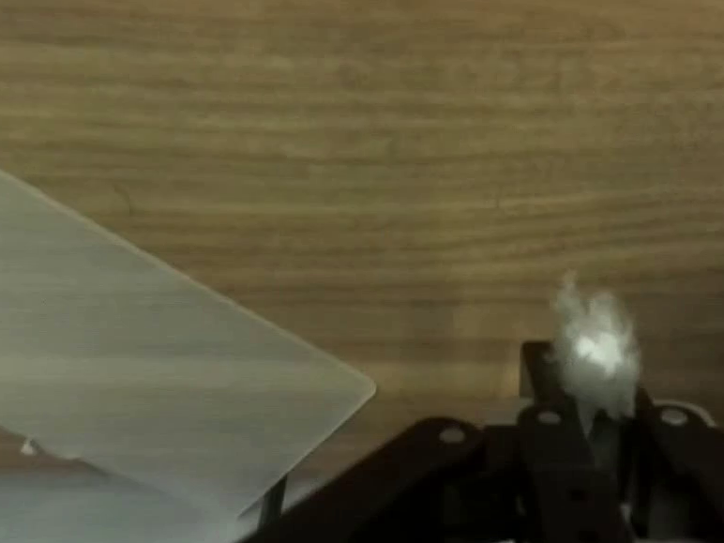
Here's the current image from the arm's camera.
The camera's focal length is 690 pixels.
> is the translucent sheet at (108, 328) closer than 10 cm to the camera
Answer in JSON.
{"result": false}
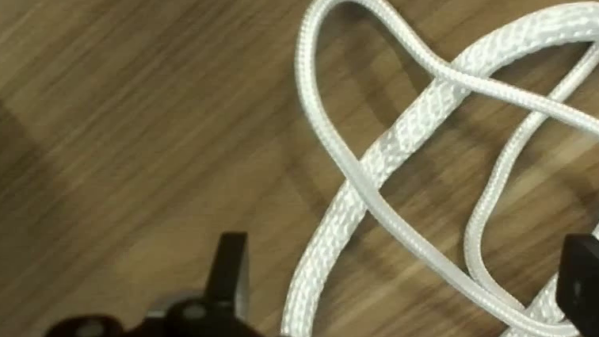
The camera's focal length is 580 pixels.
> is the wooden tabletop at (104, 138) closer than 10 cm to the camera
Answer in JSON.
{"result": false}
